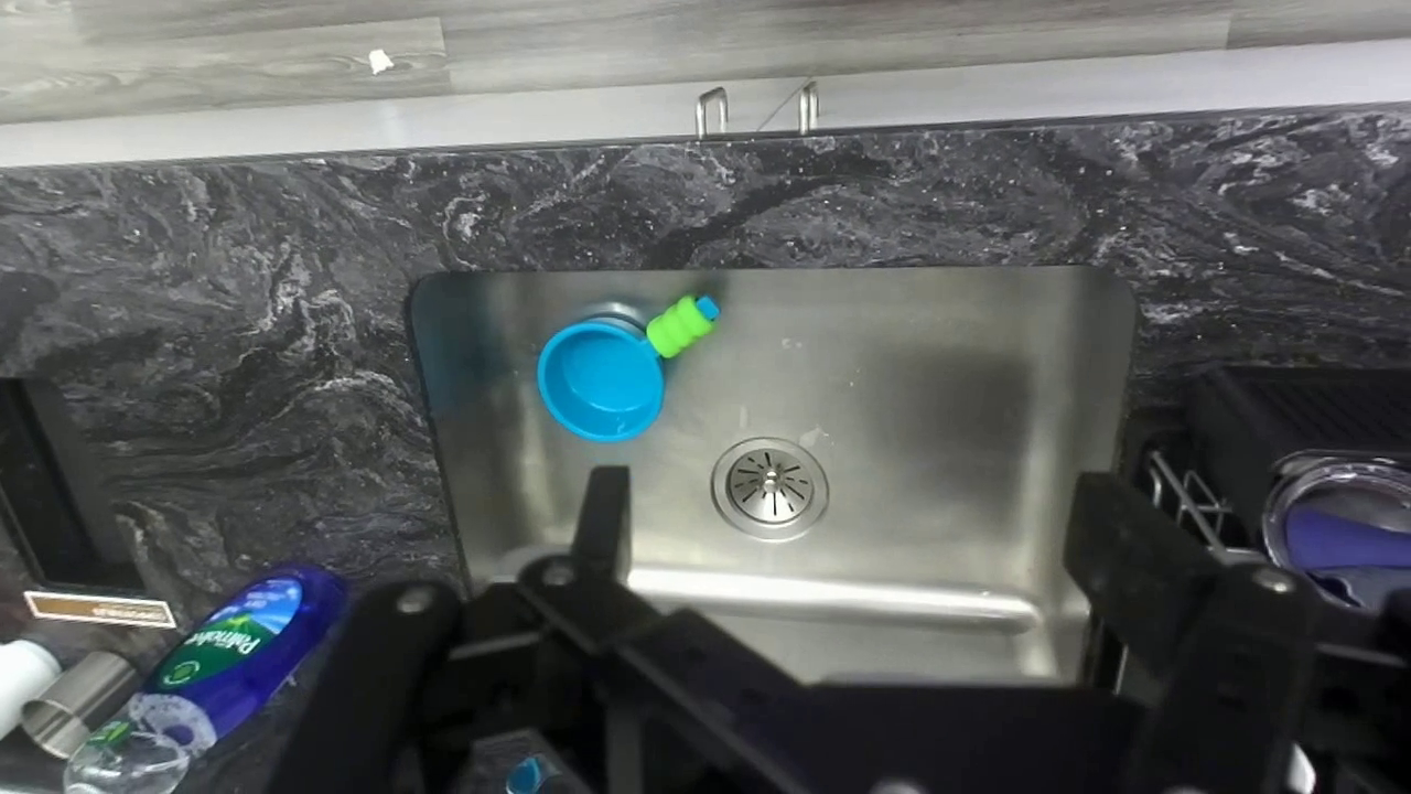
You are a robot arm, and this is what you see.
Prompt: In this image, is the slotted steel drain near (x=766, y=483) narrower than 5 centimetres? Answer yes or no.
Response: No

